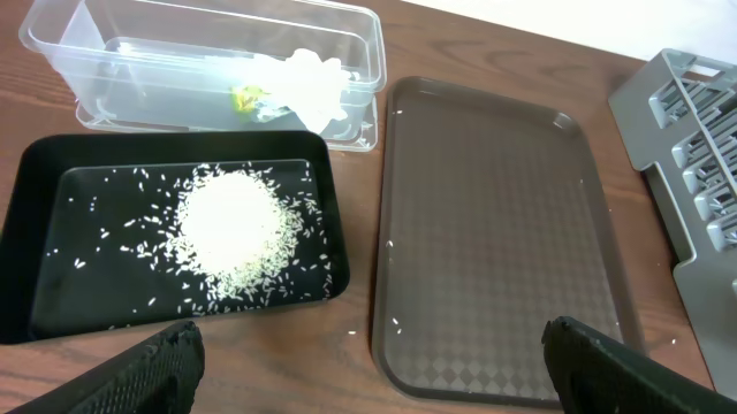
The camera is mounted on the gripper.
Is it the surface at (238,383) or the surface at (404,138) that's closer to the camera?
the surface at (238,383)
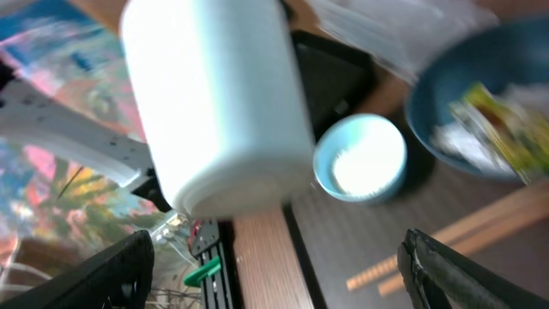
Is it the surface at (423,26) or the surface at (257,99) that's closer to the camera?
the surface at (257,99)
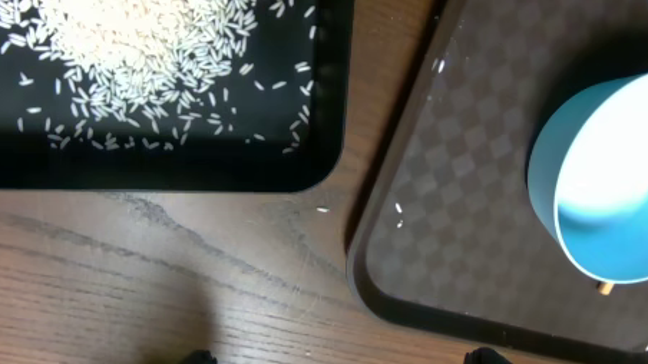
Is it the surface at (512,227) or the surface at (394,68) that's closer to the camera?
the surface at (394,68)
